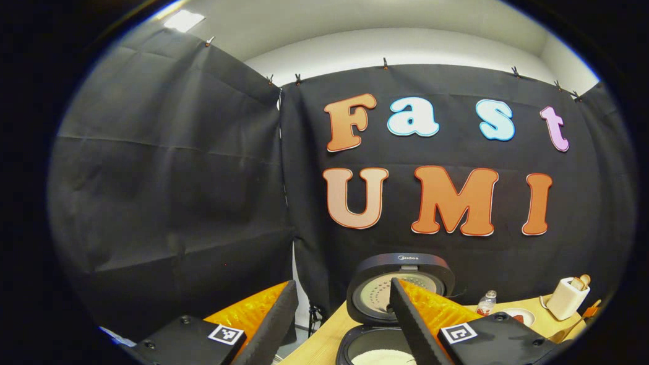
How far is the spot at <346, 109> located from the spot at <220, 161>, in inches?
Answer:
26.6 inches
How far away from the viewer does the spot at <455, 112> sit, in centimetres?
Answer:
70.9 centimetres
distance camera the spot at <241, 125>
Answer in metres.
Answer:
0.886 metres
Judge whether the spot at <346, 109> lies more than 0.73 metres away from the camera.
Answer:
yes
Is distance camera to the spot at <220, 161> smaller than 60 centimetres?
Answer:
no
